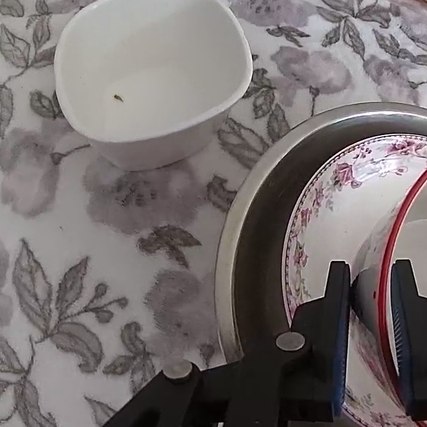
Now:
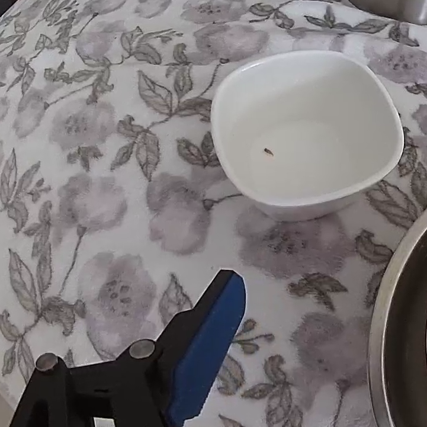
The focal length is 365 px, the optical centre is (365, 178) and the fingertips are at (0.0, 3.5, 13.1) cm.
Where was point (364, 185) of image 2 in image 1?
[205, 117]
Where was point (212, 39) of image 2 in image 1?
out of view
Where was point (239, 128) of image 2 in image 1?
[87, 72]
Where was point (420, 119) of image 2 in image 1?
[280, 61]
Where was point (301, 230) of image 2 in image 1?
[149, 179]
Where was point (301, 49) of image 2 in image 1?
out of view
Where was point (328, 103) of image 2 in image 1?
[180, 42]
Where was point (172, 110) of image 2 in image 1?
[28, 62]
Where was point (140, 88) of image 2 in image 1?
[1, 43]
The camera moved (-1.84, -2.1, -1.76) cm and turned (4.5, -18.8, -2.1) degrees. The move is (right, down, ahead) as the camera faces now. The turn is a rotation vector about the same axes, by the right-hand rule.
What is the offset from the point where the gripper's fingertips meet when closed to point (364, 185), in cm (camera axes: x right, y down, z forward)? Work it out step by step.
In image 1: (205, 117)
Lens distortion: too large to triangulate
Estimated depth ≈ 19.4 cm
Right of the camera = (x − centre x) × depth ÷ focal length = (364 − 365) × 19.4 ÷ 365 = -0.1 cm
Down from the camera = (y − centre y) × depth ÷ focal length = (185 − 178) × 19.4 ÷ 365 = 0.4 cm
Offset = (right, down, depth) − fingertips = (-0.1, 0.4, 19.4) − (0.0, 3.5, 13.1) = (-0.1, -3.1, 6.3) cm
Between the fingers? no
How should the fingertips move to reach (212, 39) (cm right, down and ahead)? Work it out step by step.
In image 1: out of view, so can't triangulate
Estimated depth ≈ 29.0 cm
Right of the camera ≈ -13.7 cm
Down from the camera ≈ -12.5 cm
Offset = (right, down, depth) − fingertips = (-13.7, -12.5, 29.0) − (0.0, 3.5, 13.1) = (-13.7, -16.0, 15.9) cm
Between the fingers? no
